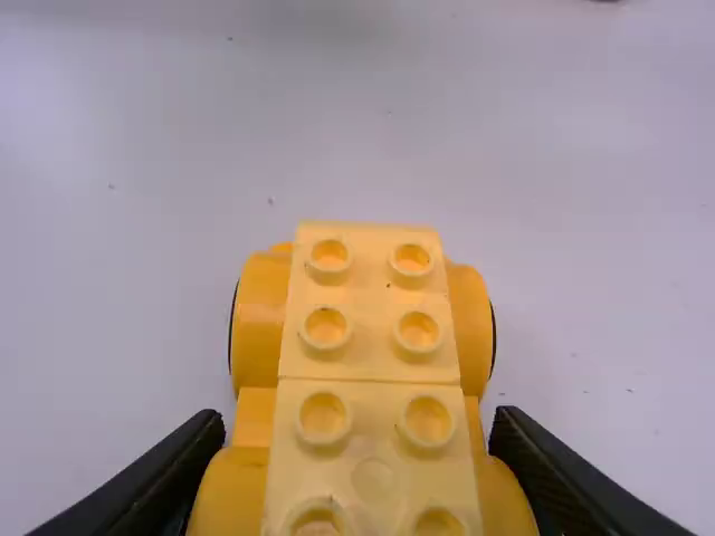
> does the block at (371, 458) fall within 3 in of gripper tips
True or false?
true
